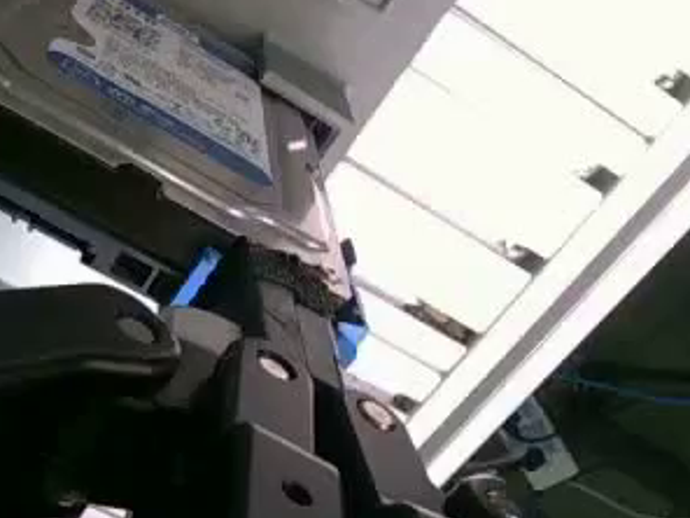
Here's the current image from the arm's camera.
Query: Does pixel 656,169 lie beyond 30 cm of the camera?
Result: yes
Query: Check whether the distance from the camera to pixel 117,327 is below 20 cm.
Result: yes
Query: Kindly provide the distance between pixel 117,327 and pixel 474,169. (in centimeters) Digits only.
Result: 26.3
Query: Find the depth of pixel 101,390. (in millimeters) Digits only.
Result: 100
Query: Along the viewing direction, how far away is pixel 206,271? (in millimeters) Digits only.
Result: 185
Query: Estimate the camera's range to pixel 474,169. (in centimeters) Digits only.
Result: 35.8
